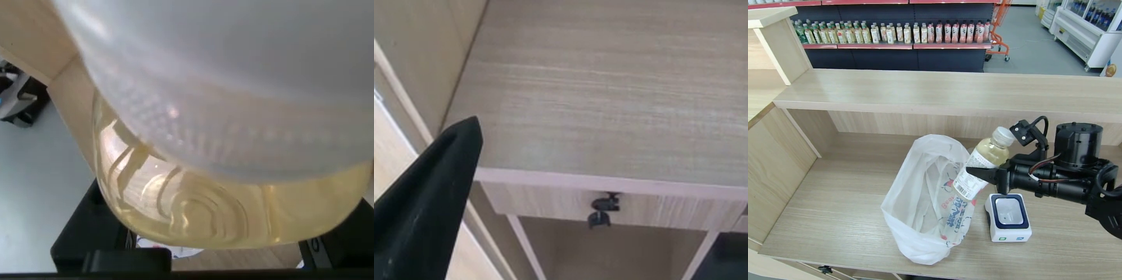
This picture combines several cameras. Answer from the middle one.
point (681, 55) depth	464 mm
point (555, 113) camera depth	428 mm
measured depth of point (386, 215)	95 mm
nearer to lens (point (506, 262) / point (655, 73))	Point (655, 73)
